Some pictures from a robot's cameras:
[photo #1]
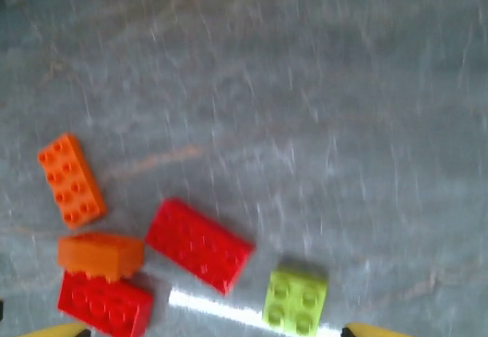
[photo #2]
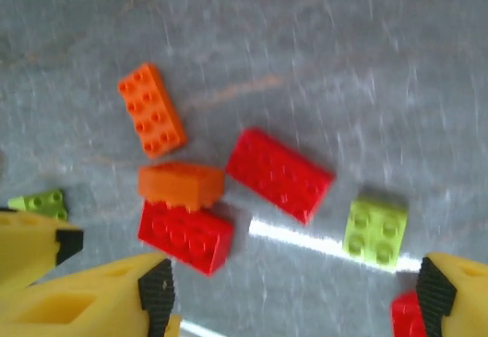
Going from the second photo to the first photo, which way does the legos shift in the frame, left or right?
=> left
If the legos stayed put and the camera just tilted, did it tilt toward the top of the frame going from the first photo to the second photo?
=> no
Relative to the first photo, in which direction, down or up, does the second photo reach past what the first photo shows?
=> down
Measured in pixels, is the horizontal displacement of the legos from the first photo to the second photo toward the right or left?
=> right
